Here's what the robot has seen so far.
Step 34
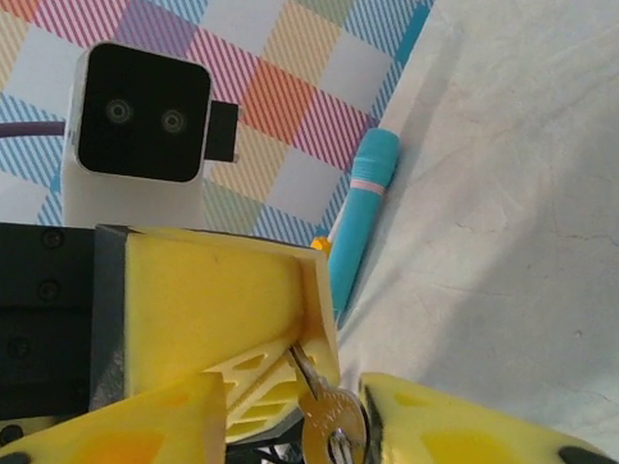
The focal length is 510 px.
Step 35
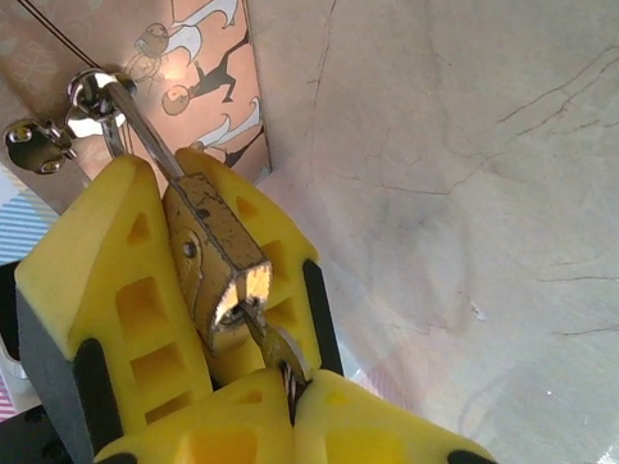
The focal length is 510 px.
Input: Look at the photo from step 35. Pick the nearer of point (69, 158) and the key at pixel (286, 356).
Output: the key at pixel (286, 356)
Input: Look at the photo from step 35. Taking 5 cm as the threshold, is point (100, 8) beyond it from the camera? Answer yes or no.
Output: yes
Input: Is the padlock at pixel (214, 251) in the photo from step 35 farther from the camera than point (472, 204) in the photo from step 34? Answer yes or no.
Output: no
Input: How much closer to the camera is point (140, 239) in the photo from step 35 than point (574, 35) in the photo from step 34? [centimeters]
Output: 29.5 cm
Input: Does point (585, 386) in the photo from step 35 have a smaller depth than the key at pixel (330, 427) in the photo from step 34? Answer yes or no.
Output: no
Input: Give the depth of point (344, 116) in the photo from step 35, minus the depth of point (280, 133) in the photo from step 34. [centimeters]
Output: -52.6 cm
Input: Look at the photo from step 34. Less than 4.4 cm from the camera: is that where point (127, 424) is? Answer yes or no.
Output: no
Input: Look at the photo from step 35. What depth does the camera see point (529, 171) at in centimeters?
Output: around 10.7 cm
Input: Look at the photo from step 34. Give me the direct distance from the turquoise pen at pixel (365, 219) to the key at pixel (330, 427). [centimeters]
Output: around 46.5 cm
